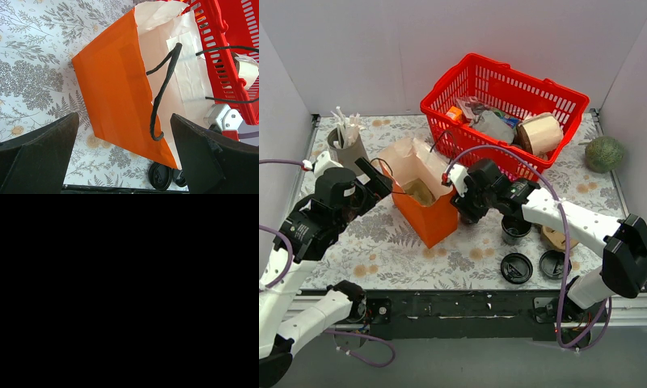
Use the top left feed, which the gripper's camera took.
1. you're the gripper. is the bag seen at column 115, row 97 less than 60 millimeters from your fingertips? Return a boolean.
False
